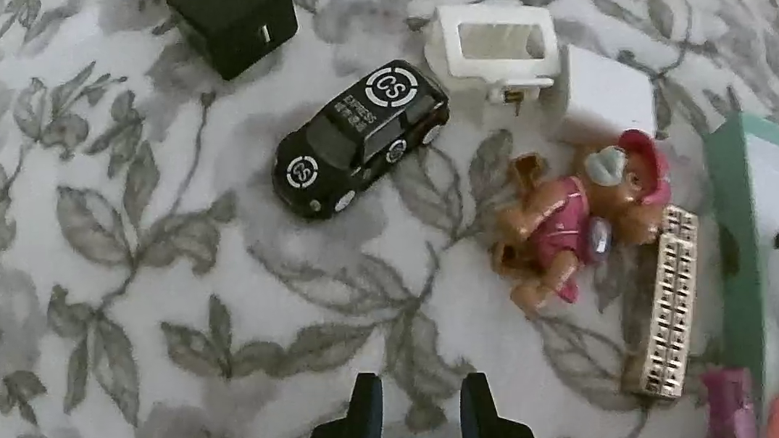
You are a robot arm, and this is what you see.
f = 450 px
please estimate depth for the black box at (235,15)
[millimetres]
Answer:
146 millimetres
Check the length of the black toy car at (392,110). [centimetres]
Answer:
6.7 centimetres
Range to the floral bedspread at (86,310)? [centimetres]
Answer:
14.2 centimetres
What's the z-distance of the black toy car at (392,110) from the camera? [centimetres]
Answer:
14.5 centimetres
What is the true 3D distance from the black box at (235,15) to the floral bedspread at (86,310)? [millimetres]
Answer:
132 millimetres
